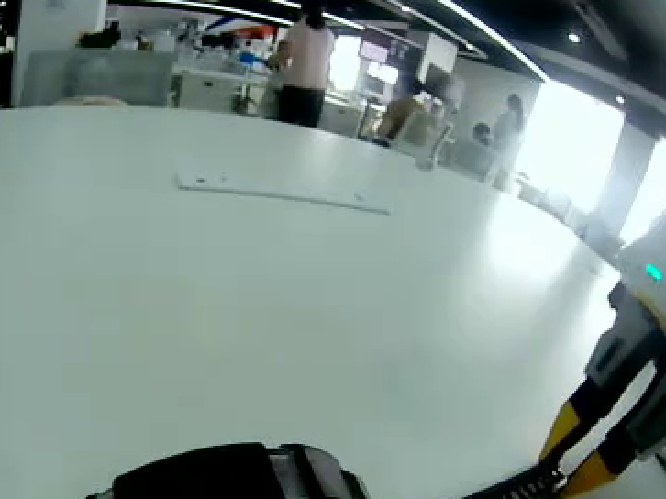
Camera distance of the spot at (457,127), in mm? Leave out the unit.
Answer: 4830
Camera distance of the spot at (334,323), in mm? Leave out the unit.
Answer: 277
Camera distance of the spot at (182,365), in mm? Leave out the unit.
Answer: 192
